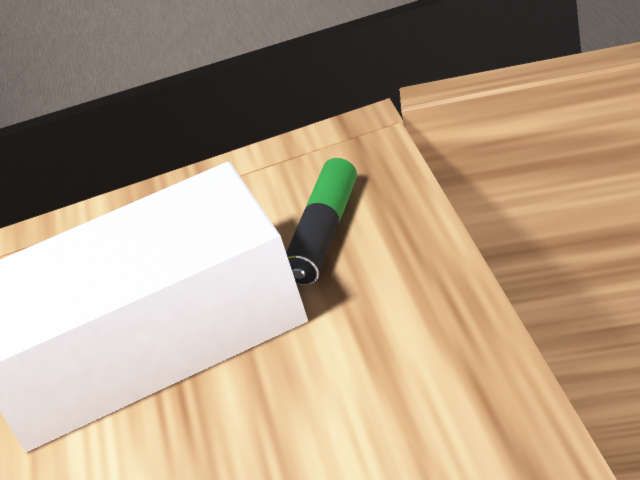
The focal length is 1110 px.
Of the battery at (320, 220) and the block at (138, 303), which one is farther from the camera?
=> The battery is the more distant one.
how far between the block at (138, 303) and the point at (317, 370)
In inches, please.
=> Around 1.9 inches.
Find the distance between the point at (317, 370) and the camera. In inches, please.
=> Somewhere near 10.8 inches.
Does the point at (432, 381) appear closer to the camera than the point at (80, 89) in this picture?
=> Yes
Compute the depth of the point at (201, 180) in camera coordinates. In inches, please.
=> The point at (201, 180) sits about 11.7 inches away.
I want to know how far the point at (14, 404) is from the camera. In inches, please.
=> Depth: 10.5 inches.
